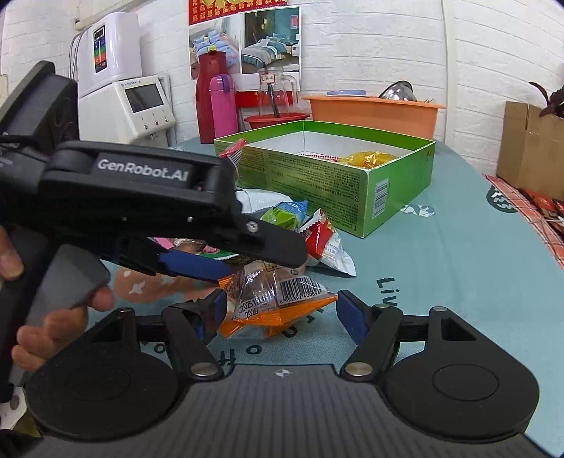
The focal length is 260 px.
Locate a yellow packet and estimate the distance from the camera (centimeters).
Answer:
(370, 159), 33.9 centimeters

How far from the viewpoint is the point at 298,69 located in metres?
0.675

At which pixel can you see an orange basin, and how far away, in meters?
[374,111], 0.474 meters

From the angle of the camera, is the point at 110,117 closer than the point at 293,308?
No

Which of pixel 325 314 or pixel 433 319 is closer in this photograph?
pixel 433 319

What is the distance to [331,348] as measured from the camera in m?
0.147

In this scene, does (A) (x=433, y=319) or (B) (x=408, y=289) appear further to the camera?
(B) (x=408, y=289)

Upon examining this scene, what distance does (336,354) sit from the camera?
143mm

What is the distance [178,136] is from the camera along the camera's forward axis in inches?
36.63

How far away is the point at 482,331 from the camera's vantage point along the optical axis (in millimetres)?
134

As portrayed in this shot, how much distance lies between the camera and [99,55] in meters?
0.602

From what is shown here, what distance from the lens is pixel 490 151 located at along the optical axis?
24.38 inches

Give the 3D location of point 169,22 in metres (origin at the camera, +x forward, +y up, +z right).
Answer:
(0.687, 0.769, -0.426)

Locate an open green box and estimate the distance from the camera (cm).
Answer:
[370,183], 22.2 cm

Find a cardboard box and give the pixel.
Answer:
[529,148]

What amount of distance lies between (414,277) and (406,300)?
0.028m

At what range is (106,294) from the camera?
105 millimetres

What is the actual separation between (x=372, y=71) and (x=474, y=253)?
0.652 m

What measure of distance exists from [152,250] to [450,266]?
9.45 inches

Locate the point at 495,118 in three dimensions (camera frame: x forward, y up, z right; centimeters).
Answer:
(56.2, 34.3, 66.1)

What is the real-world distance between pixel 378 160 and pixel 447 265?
18.4 cm
